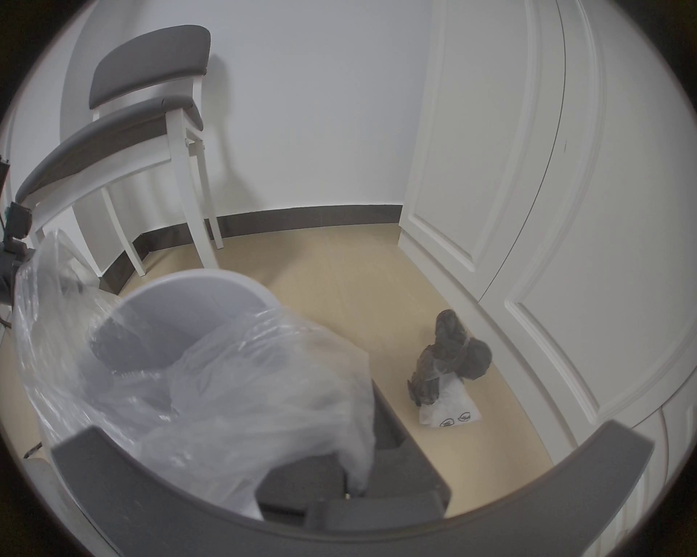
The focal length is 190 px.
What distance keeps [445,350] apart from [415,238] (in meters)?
0.418

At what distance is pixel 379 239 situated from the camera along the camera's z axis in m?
0.754

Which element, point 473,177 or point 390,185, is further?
point 390,185

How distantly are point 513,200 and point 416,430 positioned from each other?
442mm

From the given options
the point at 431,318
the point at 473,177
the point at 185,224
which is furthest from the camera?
the point at 185,224

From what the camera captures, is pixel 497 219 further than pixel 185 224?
No

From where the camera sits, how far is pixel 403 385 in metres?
0.318

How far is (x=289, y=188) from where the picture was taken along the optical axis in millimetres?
657

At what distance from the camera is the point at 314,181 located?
2.199ft

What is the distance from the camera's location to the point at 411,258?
25.59 inches

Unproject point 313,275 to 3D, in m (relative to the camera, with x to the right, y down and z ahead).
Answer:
(-0.106, -0.014, 0.548)

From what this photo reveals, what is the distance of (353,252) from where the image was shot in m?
0.659

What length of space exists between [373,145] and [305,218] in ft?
1.322

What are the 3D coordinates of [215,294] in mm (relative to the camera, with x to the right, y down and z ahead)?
(-139, 16, 169)

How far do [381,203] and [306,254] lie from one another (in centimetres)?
43.7

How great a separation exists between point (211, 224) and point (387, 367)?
700 millimetres

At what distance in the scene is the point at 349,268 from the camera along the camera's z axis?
586mm

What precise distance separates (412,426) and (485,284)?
1.052 ft

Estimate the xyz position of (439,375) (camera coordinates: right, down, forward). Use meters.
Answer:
(0.132, 0.139, 0.241)

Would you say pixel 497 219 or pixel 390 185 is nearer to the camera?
pixel 497 219

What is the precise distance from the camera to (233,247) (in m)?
0.631

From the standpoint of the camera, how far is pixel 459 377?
0.802 ft

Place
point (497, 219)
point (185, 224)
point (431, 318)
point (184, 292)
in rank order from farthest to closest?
1. point (185, 224)
2. point (431, 318)
3. point (497, 219)
4. point (184, 292)
